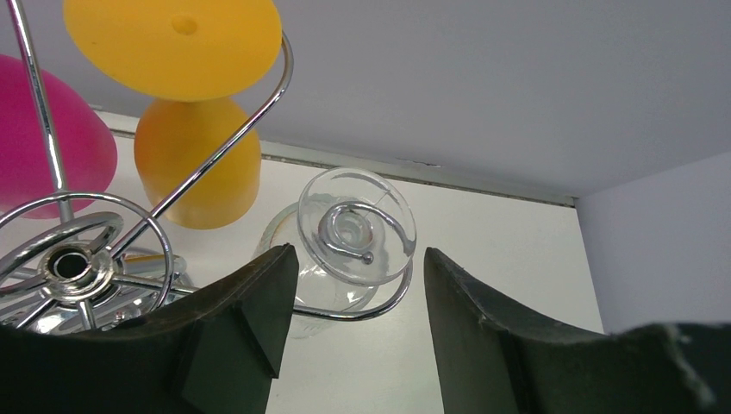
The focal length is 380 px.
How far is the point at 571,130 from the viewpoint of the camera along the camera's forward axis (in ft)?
1.92

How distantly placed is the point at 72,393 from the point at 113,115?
1.622 feet

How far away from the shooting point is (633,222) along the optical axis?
817 mm

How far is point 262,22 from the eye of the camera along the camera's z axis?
5.61 inches

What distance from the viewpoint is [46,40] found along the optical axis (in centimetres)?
34.3

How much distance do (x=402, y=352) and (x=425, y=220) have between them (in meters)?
0.22

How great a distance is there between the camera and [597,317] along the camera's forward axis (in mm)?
803

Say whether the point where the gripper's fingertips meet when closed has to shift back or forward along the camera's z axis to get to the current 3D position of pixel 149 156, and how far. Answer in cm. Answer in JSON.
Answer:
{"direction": "forward", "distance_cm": 4.6}

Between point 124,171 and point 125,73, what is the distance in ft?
1.22

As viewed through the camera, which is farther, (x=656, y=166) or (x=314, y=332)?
(x=656, y=166)

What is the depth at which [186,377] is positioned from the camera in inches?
2.52

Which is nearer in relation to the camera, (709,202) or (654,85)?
(654,85)

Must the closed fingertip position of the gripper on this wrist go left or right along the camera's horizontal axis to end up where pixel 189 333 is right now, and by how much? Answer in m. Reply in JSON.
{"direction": "left", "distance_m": 0.028}

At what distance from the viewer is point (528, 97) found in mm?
492

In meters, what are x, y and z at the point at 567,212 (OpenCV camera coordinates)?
(0.457, 0.003, 0.862)

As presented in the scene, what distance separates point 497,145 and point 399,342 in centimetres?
35.5

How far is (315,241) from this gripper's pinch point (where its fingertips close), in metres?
0.02

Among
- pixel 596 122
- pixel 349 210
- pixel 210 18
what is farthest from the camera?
pixel 596 122

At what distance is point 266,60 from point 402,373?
0.49 metres

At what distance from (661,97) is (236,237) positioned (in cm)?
59.7

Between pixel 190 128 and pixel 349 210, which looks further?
pixel 190 128

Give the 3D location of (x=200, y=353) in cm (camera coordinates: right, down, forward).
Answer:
(-3.2, 2.6, 6.9)

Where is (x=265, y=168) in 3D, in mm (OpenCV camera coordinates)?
(-145, -59, 515)

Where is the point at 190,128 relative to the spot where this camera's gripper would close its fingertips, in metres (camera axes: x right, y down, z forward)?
(-0.085, -0.058, 0.036)

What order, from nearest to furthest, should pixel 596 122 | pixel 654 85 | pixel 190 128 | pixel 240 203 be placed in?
pixel 190 128, pixel 240 203, pixel 654 85, pixel 596 122

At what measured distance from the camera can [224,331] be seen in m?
0.08

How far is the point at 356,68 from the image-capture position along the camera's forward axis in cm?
41.7
